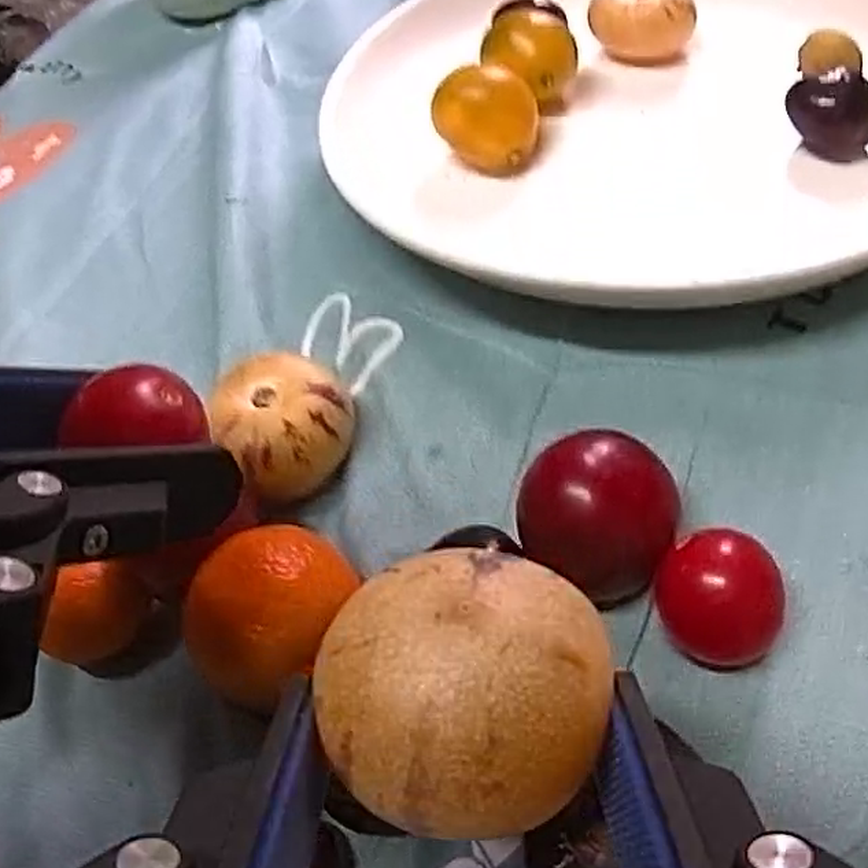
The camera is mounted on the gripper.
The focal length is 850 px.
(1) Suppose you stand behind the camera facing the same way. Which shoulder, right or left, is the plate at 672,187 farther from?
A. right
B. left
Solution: B
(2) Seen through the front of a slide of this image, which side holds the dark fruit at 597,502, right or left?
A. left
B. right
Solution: B
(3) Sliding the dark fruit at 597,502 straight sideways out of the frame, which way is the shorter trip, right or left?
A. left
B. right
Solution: B
